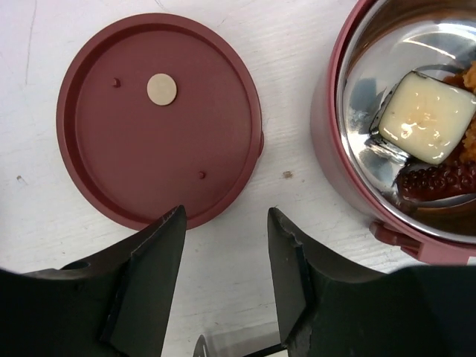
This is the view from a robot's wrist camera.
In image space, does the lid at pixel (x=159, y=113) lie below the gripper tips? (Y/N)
N.
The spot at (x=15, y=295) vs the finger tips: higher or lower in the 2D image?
The spot at (x=15, y=295) is lower in the 2D image.
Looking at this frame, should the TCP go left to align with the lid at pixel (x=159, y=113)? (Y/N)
Y
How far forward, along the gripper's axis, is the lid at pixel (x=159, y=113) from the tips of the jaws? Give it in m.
0.084 m ahead.
